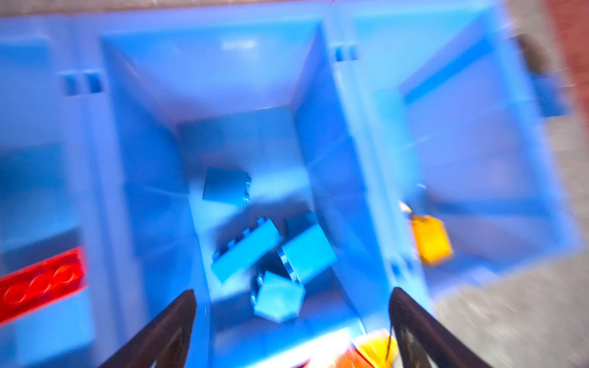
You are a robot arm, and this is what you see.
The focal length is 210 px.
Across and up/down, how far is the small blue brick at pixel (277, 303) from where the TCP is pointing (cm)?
1.4 to the left, then 8.7 down
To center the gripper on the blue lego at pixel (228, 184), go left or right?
left
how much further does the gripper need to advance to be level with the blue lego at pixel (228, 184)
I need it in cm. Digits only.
11.8
